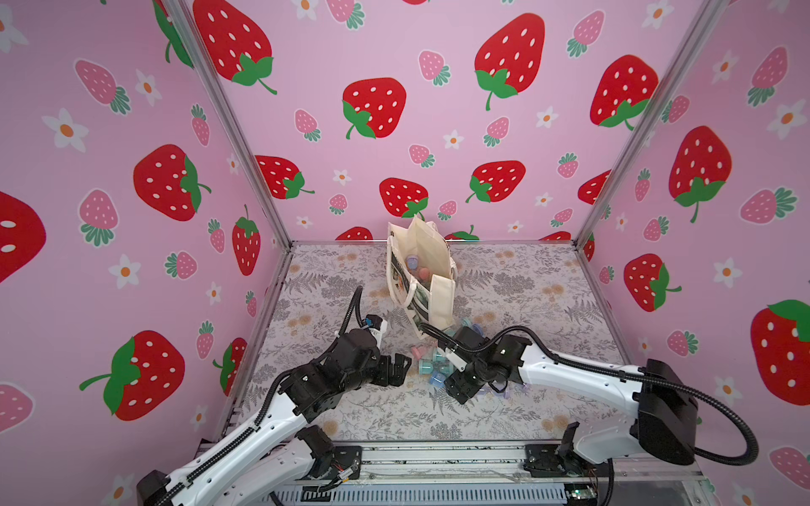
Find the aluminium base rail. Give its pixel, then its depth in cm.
(533, 472), 73.7 cm
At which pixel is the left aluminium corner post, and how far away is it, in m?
(215, 85), 0.799 m
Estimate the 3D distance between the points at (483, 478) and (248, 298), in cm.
86.1
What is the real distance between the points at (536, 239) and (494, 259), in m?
0.236
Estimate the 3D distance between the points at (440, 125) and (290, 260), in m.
0.730
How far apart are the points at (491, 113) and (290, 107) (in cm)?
58.3
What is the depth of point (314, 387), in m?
0.517
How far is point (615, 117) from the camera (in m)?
0.902
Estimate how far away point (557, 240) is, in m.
1.283
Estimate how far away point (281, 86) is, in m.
0.836
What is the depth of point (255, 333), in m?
1.035
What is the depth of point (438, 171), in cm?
103.5
